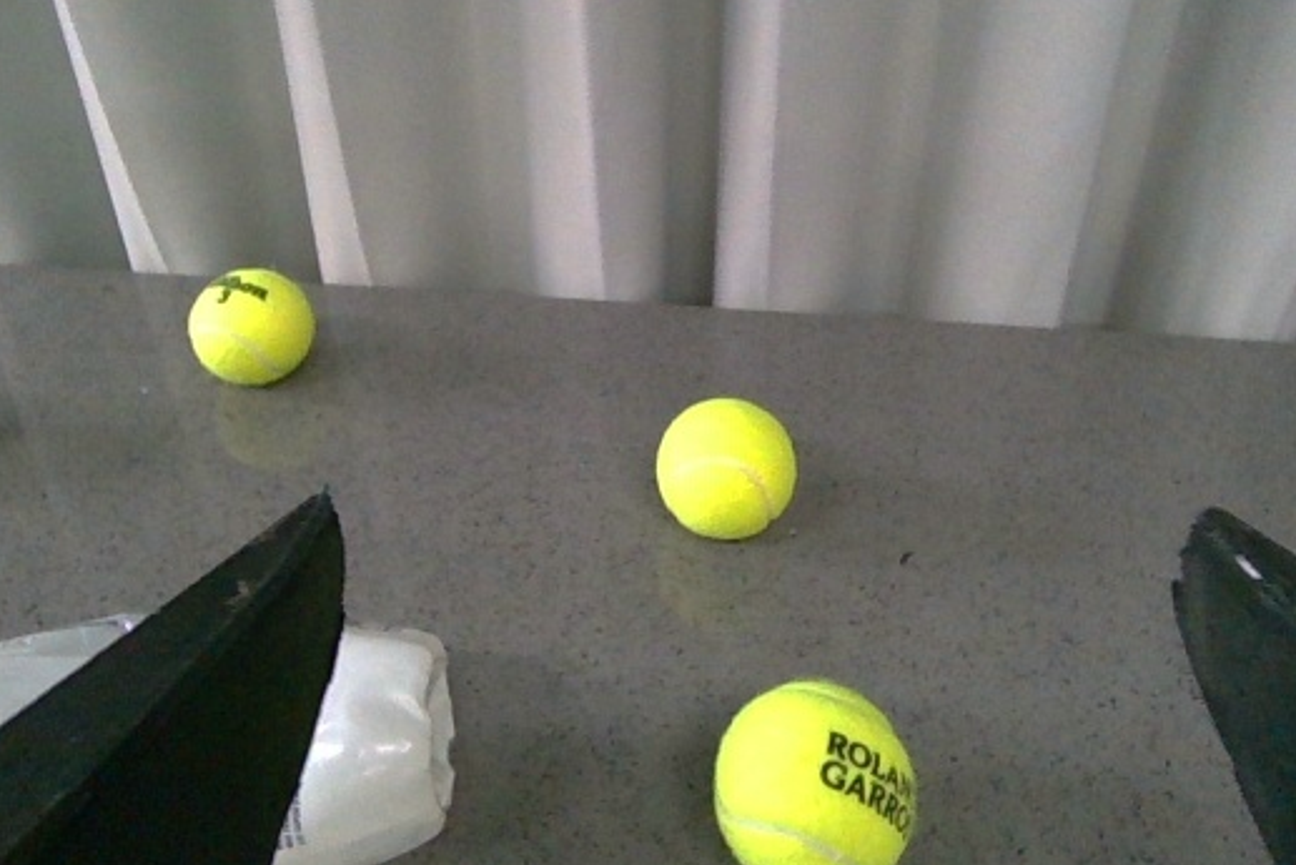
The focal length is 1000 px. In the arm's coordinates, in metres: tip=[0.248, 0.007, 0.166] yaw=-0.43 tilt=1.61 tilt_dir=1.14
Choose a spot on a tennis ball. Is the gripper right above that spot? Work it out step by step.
Tennis ball: pixel (813, 763)
Where the gripper would land: below the picture
Error right in the picture ≈ 0.035 m
Error up in the picture ≈ 0.129 m
Picture right, in the arm's axes = (cos(yaw), sin(yaw)) = (cos(-0.43), sin(-0.43)) = (0.909, -0.417)
Picture up, in the arm's axes = (-sin(yaw), cos(yaw)) = (0.417, 0.909)
Move = error right · picture right + error up · picture up = 0.035 · (0.909, -0.417) + 0.129 · (0.417, 0.909) = (0.086, 0.103) m
Target = tip + move = (0.248, 0.007) + (0.086, 0.103) = (0.334, 0.110) m
Length of the move = √(0.086² + 0.103²) = 0.134 m
Lined up (within 0.02 m)? 0.134 ≥ 0.02, so no
